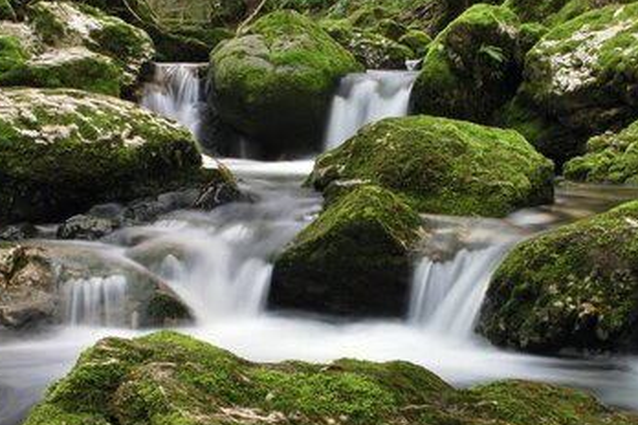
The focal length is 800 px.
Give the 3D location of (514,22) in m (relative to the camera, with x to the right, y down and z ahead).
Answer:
(2.71, -2.64, 11.38)

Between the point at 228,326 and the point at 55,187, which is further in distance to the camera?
the point at 55,187

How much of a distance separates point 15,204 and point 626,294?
219 inches

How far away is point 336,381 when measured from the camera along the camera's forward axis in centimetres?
310

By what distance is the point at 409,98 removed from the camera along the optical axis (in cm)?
1169

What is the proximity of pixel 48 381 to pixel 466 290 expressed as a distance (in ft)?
10.00

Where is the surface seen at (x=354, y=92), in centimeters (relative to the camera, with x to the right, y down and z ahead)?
(53, -180, 1217)

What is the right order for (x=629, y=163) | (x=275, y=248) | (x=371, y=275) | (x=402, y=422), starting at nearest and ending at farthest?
(x=402, y=422)
(x=371, y=275)
(x=275, y=248)
(x=629, y=163)

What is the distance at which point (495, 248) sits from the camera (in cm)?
643

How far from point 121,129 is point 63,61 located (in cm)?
367

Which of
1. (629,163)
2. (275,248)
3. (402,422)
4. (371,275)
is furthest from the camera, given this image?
(629,163)

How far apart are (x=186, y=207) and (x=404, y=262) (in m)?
3.05

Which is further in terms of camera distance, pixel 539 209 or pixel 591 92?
pixel 591 92

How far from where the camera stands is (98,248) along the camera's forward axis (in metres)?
7.01

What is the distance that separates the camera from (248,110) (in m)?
11.6

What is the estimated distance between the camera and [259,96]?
37.8 ft

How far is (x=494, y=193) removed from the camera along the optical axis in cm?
753

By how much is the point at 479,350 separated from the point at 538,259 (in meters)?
0.74

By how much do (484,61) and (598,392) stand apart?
7.39 m

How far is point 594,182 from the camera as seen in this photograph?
8.94m

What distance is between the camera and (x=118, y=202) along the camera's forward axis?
8249mm

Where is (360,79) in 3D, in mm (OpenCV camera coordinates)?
(622, -2021, 12323)

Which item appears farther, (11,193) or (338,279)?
(11,193)
